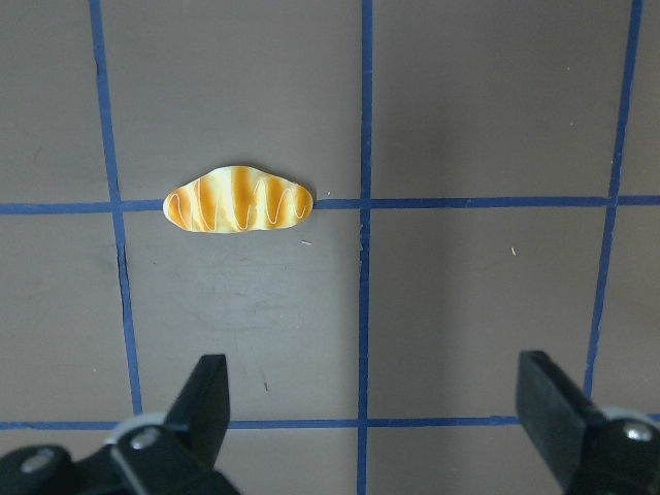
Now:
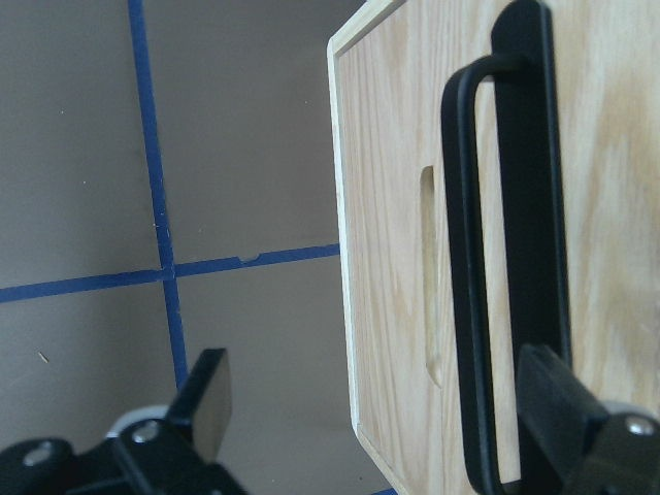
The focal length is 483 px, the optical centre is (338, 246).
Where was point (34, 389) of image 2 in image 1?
[502, 273]
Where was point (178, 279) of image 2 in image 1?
[618, 207]
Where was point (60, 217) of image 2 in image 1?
[548, 149]
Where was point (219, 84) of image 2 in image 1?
out of view
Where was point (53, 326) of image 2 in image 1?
[524, 230]
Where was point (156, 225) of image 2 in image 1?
[613, 162]
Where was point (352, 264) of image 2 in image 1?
out of view
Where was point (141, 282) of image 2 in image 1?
[591, 205]
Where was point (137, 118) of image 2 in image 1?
[620, 76]
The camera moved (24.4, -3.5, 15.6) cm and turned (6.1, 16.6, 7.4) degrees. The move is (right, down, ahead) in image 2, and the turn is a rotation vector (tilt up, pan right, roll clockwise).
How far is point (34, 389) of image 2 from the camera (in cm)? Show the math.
Same point in image 1: (502, 273)
Lens distortion: small
Without the rotation = (502, 273) rotated by (-6.1, -16.6, -7.4) degrees = (362, 311)
Disparity in x = 362 - 34 = 328 px
Pixels from centre = 362 - 338 = 24 px
Depth = (focal length * move right - pixels from centre * move ahead) / disparity = (483 * 24.4 - 24 * 15.6) / 328 = (11785.2 - 374.4) / 328 = 11410.8 / 328 = 34.8 cm
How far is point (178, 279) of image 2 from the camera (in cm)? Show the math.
Same point in image 1: (618, 207)
Lens distortion: small
Without the rotation = (618, 207) rotated by (-6.1, -16.6, -7.4) degrees = (450, 237)
Disparity in x = 450 - 178 = 272 px
Pixels from centre = 450 - 338 = 112 px
Depth = (focal length * move right - pixels from centre * move ahead) / disparity = (483 * 24.4 - 112 * 15.6) / 272 = (11785.2 - 1747.2) / 272 = 10038 / 272 = 36.9 cm
